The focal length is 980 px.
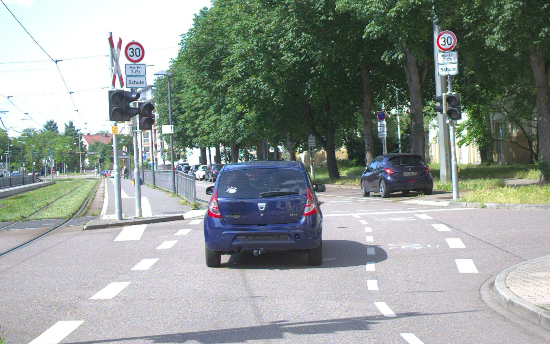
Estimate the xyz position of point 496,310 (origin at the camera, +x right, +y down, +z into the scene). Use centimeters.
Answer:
(230, 146, 1015)

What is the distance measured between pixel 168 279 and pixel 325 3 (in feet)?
82.6

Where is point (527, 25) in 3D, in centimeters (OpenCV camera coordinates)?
(706, -395, 2723)

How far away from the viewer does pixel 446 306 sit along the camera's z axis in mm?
10553

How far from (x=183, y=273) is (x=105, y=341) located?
506cm

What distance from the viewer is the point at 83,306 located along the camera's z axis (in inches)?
418

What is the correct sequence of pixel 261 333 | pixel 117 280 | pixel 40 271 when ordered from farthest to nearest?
pixel 40 271
pixel 117 280
pixel 261 333

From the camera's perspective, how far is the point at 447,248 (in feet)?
53.2

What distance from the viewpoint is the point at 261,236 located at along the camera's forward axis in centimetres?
1351

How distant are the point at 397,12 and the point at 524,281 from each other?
18.0m

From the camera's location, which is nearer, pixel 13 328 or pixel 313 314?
pixel 13 328

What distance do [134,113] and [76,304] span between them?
1336cm

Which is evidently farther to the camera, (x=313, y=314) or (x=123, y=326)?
(x=313, y=314)

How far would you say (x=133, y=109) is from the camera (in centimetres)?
2367

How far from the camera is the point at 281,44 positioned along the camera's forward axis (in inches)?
1608

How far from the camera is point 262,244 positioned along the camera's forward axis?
13.6 meters

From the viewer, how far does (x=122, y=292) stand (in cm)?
1165

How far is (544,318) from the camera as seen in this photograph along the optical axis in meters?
9.28

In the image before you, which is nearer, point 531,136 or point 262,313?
point 262,313

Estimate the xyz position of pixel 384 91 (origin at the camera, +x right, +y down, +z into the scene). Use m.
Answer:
(5.87, -4.03, 51.85)

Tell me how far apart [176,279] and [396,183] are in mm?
19978

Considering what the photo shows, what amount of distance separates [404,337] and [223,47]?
44.2 m

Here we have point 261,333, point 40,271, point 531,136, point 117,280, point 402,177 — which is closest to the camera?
point 261,333
